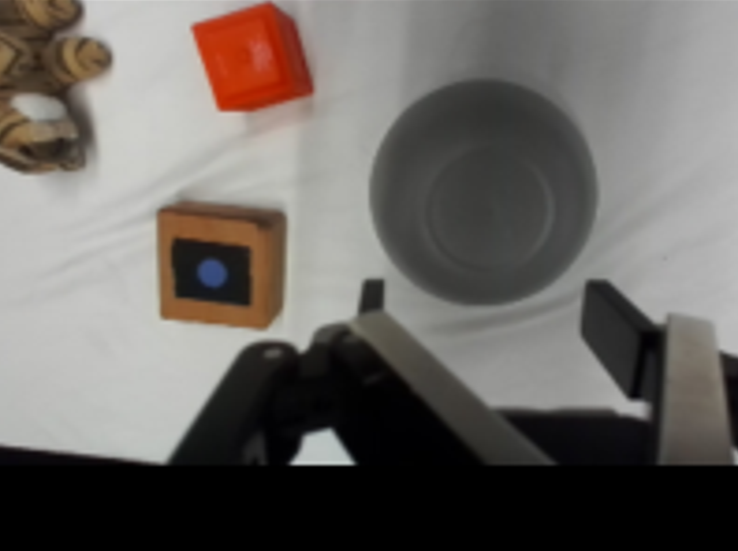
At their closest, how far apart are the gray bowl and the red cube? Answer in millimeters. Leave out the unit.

60

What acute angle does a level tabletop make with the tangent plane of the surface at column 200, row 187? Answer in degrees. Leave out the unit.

0

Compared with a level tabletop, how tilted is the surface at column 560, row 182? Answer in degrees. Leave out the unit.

18

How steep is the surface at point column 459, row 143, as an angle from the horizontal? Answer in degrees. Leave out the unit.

20

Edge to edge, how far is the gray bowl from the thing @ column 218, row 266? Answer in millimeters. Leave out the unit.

75

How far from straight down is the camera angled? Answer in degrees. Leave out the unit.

20

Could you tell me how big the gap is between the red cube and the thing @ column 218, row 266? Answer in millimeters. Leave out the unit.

77

